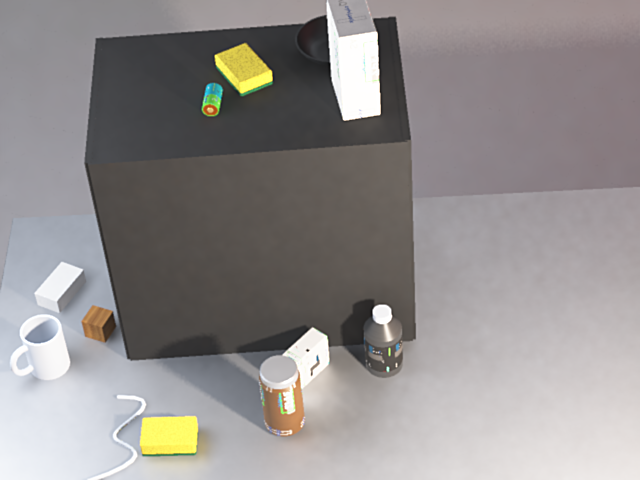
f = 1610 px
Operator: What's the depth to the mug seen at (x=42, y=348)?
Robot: 2.70 metres, roughly.
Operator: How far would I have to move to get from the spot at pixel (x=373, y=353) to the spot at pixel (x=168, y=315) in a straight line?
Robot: The distance is about 0.35 metres.
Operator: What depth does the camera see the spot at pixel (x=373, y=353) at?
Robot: The spot at pixel (x=373, y=353) sits about 2.68 metres away.
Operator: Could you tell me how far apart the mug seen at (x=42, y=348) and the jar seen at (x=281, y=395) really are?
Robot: Somewhere around 0.43 metres.
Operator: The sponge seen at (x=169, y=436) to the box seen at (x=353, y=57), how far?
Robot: About 0.69 metres.
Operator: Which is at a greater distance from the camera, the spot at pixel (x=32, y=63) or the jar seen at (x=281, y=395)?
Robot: The spot at pixel (x=32, y=63) is further away.
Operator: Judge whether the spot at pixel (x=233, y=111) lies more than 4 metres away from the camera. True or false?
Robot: False.
